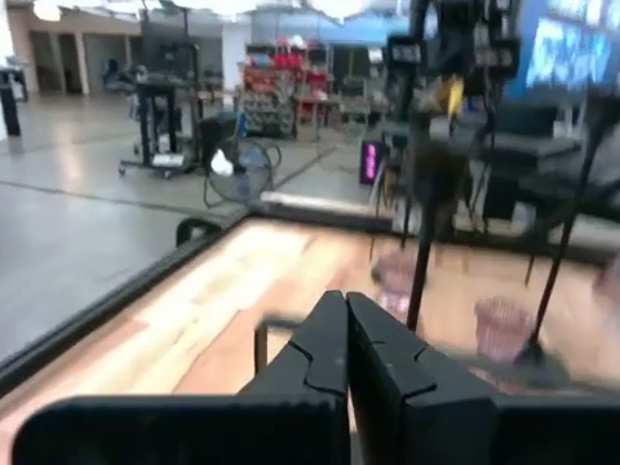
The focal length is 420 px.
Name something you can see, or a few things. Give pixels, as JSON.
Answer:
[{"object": "blue screen", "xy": [571, 51]}]

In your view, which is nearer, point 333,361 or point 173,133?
point 333,361

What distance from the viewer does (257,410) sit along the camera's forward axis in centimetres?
3.5

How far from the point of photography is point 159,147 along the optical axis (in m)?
3.848

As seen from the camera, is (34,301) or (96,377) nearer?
(96,377)

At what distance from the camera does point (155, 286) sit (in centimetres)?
56.6

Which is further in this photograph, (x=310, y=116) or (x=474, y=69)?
(x=310, y=116)

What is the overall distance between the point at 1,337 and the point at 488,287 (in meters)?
1.903

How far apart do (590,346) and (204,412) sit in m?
0.631

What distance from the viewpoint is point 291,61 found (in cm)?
378.1

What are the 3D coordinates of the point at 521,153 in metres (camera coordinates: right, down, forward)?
(0.556, -0.209, 1.100)

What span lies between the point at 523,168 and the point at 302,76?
120.16 inches

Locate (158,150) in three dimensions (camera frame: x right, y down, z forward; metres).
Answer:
(-1.401, -0.756, 3.832)

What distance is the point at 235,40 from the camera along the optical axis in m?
3.756

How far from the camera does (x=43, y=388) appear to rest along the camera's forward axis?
1.247ft

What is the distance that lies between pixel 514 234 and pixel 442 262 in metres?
0.226

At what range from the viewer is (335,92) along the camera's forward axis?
3852 mm

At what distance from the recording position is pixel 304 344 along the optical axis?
7.5 cm
